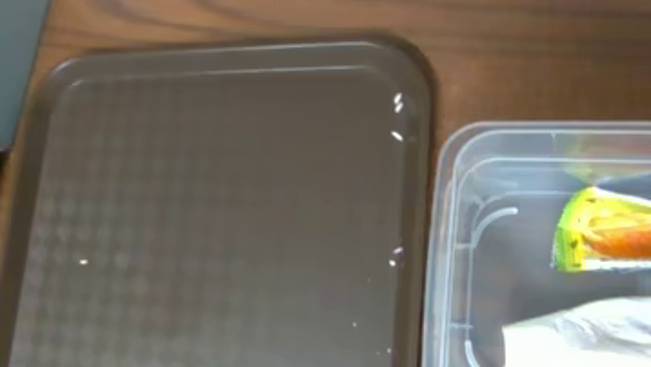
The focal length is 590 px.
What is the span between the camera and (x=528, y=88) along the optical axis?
37.0 cm

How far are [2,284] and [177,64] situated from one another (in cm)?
21.0

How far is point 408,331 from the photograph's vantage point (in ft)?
1.139

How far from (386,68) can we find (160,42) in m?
0.169

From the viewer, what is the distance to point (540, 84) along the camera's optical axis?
14.55 inches

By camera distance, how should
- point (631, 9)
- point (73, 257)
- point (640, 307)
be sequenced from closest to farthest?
point (640, 307)
point (631, 9)
point (73, 257)

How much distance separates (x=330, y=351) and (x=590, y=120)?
19.8cm

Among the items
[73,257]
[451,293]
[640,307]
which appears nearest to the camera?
[640,307]

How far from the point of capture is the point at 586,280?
1.093 ft

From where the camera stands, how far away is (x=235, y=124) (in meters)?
0.403

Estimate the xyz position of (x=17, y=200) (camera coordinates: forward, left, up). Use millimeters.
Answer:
(423, 236, -13)

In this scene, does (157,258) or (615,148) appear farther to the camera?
(157,258)

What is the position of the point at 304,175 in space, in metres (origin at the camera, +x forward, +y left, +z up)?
(0.384, 0.015, 0.005)

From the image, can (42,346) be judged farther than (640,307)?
Yes

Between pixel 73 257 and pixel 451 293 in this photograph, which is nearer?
pixel 451 293

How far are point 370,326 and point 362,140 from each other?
11.5 cm

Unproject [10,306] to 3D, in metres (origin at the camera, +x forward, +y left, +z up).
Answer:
(0.404, 0.233, -0.091)

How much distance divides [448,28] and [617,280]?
177 mm

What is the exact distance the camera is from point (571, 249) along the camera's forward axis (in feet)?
1.062

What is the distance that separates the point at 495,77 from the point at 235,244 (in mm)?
191

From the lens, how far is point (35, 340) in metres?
0.395

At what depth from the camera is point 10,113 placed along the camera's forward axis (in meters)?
0.434

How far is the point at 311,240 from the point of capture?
1.224 ft
